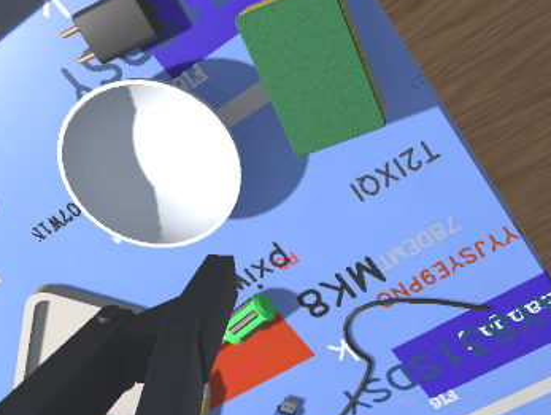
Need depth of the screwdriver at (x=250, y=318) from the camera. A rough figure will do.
about 48cm
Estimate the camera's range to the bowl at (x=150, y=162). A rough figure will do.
about 46cm
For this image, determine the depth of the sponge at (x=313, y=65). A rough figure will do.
about 37cm
